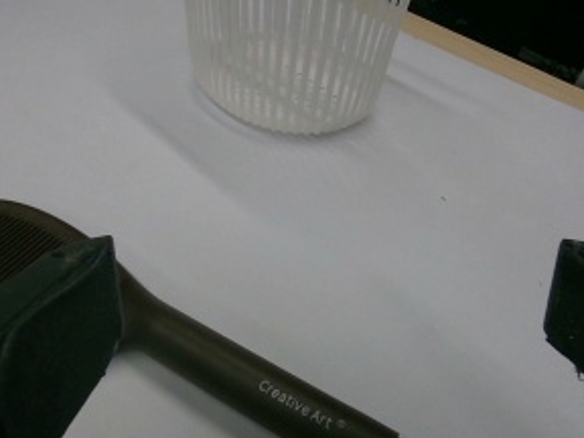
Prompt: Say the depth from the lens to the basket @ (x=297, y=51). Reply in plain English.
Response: It's 21.9 centimeters away.

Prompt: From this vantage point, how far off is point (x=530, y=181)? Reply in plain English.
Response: Roughly 25.5 centimeters.

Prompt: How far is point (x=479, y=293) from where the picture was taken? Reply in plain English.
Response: It's about 19.6 centimeters away.

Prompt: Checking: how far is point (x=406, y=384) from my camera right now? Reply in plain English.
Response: Roughly 16.3 centimeters from the viewpoint.

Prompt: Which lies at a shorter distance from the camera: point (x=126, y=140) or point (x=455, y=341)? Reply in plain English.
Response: Point (x=455, y=341) is the nearer one.

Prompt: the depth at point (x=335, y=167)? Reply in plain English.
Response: That's 24.7 centimeters.

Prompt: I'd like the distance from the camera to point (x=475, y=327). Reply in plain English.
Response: Point (x=475, y=327) sits about 18.3 centimeters away.

